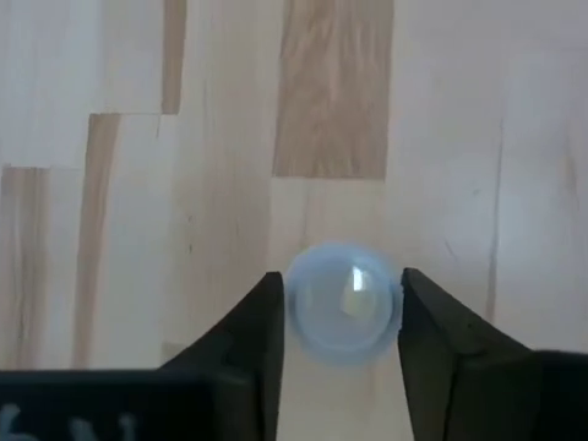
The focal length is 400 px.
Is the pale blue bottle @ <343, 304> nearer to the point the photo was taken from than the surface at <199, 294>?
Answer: yes
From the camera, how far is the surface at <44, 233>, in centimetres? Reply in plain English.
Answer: From the lens, the surface at <44, 233> is about 18.2cm away.
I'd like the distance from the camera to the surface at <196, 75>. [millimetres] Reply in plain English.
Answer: The surface at <196, 75> lies at roughly 175mm from the camera.
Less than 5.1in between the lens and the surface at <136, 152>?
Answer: no
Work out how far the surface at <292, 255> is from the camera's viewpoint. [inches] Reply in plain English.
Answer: The camera is separated from the surface at <292, 255> by 6.5in.
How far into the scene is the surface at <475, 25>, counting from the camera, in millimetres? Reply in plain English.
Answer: Seen from the camera, the surface at <475, 25> lies at a depth of 159mm.
